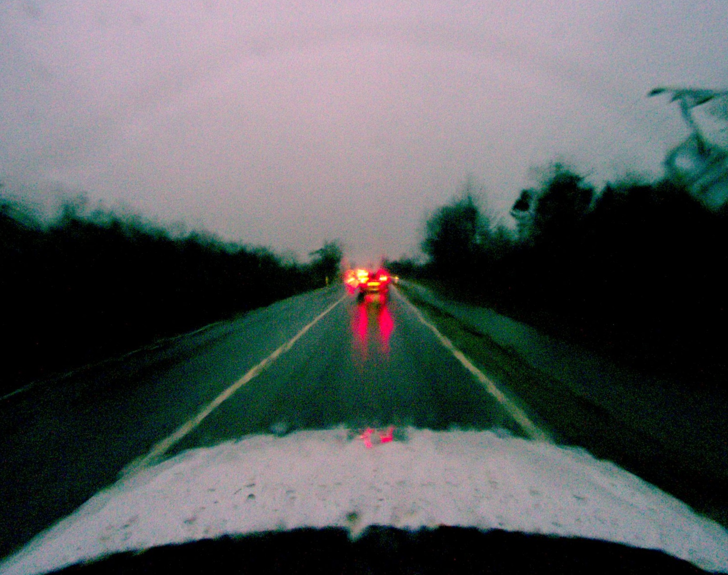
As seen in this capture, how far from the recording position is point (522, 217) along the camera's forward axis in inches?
1288

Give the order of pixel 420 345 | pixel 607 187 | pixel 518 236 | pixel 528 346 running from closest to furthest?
pixel 420 345 → pixel 528 346 → pixel 607 187 → pixel 518 236

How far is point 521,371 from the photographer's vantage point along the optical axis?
6.85 metres

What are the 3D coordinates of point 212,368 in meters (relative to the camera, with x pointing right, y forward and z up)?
(-2.45, 6.94, -1.29)

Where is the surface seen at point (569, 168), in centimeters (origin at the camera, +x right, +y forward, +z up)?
(1290, 2614, 736)

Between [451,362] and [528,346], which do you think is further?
[528,346]

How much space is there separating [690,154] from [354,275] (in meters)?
22.9

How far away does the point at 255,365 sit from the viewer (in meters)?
6.88

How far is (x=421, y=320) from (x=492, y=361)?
547cm

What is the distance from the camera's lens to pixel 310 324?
1222 centimetres

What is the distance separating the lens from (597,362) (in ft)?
24.8

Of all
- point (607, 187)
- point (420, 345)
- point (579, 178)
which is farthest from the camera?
point (579, 178)

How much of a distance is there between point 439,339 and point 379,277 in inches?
460

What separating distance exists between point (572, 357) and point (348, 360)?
427cm

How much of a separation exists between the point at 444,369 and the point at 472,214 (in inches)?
1859

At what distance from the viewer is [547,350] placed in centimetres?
874

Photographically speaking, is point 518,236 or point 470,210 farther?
point 470,210

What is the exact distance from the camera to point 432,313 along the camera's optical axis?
51.5 ft

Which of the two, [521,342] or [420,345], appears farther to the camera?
[521,342]

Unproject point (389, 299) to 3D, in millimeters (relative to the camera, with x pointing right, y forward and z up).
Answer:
(1232, 20872, -597)

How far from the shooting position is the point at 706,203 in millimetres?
16130

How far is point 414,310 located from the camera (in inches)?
641

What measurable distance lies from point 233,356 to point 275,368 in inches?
54.5
